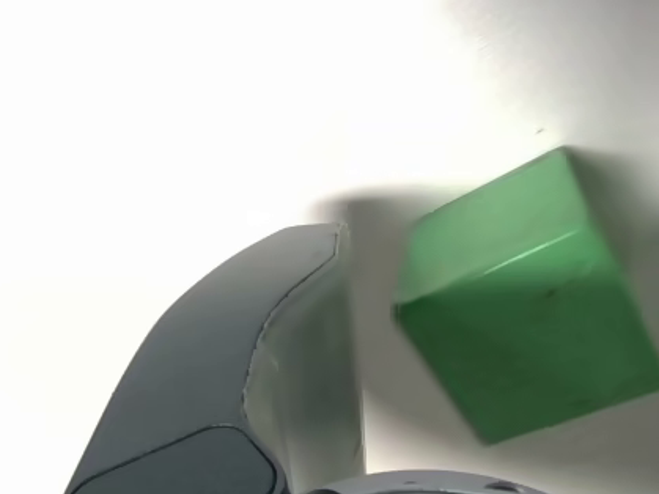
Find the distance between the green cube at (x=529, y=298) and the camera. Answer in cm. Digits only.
10.9
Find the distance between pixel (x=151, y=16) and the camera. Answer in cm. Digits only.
14.3
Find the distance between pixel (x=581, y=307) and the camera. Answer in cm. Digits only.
10.8
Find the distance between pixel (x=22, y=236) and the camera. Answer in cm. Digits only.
18.1
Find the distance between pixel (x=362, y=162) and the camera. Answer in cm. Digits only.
14.9
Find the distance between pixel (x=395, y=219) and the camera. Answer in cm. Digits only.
15.4
